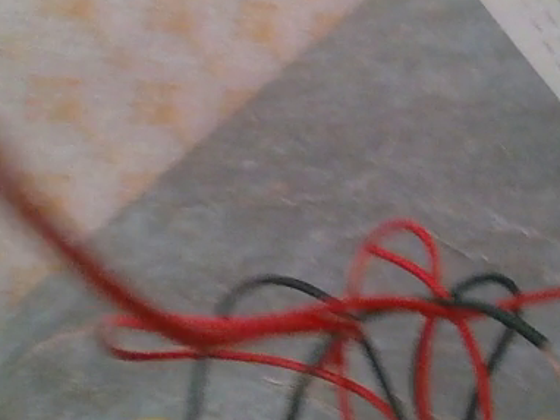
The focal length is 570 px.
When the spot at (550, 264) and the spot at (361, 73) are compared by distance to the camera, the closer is the spot at (550, 264).
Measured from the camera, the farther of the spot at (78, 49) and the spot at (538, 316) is the spot at (78, 49).
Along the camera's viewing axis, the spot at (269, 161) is four hundred fifty millimetres out.
